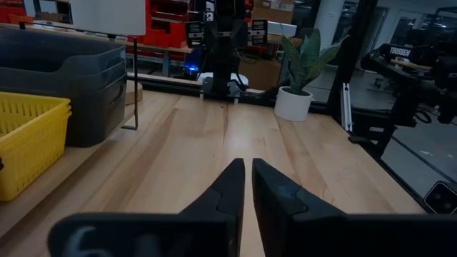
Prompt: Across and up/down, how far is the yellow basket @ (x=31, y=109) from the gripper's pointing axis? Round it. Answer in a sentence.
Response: The gripper should go 0.27m left and 0.02m down.

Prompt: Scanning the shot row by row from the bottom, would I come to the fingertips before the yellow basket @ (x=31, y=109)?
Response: Yes.

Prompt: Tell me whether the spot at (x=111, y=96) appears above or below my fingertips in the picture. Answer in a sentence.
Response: In the picture, the spot at (x=111, y=96) is above the fingertips.

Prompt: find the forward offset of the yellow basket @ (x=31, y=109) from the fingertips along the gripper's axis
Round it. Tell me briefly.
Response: Looks like 0.19m.

